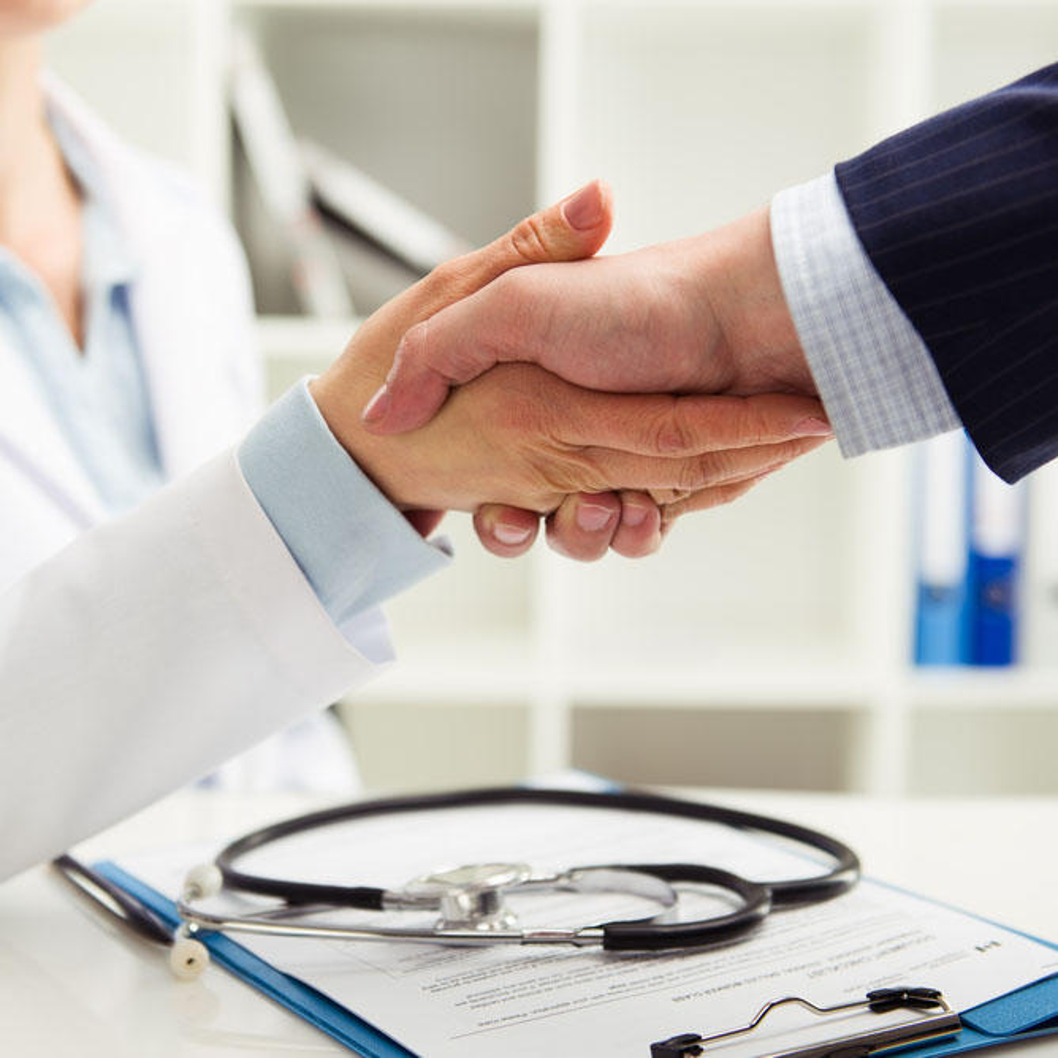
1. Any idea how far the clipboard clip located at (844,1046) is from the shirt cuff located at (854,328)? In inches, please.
About 10.4 inches, straight-line.
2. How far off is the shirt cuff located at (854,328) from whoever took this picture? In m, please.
The depth is 0.727 meters.
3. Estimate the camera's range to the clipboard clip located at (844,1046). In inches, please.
Estimated at 24.8 inches.
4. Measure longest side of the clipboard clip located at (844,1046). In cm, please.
close to 10.2 centimeters
